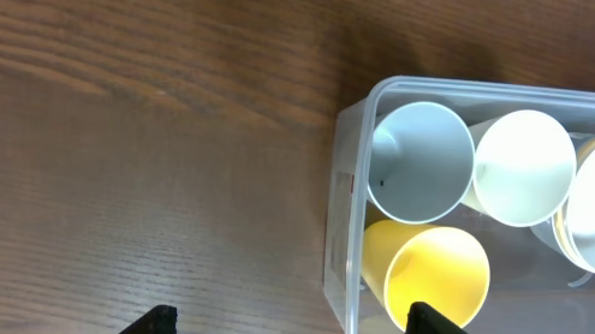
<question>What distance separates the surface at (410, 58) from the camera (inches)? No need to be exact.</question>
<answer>about 13 in</answer>
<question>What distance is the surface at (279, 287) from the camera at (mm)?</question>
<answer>about 327 mm</answer>
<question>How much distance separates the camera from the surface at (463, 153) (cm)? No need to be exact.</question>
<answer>about 26 cm</answer>
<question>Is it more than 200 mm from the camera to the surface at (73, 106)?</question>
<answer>yes</answer>
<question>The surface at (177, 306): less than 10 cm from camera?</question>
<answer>no</answer>
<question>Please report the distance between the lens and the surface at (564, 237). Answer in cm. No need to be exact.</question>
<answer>about 31 cm</answer>
